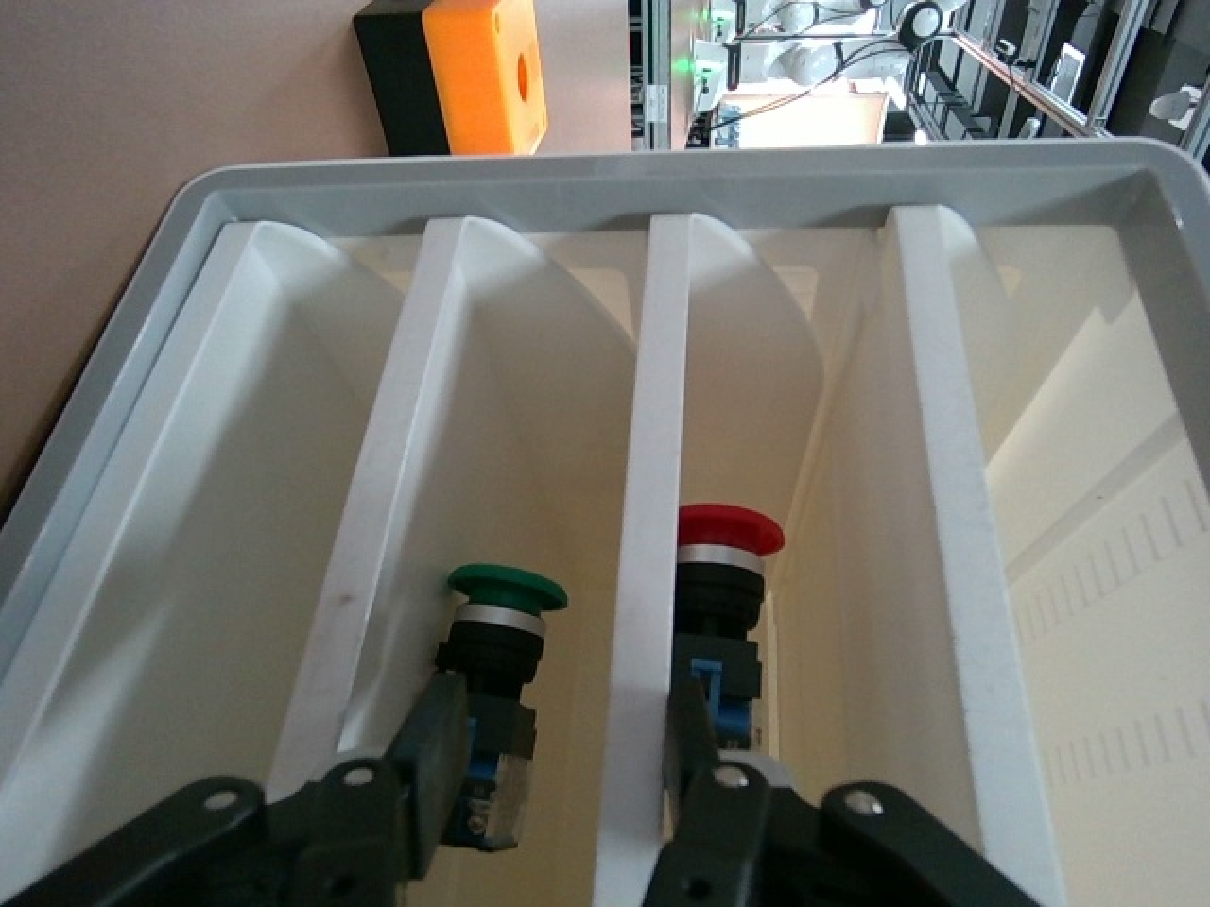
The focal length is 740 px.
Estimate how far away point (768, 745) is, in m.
0.30
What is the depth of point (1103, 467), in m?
0.21
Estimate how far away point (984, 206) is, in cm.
20.6
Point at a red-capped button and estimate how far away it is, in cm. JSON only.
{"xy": [708, 524], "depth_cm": 21.2}
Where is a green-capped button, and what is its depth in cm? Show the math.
Position in the image: (488, 584)
Endpoints: (451, 575), (565, 600)
Apparent span = sqrt((565 - 451)**2 + (600 - 575)**2) = 117 px
Physical span ~ 3.6 cm
Distance from the camera = focal length * physical span / apparent span = 740 * 3.6 / 117 = 22.8 cm
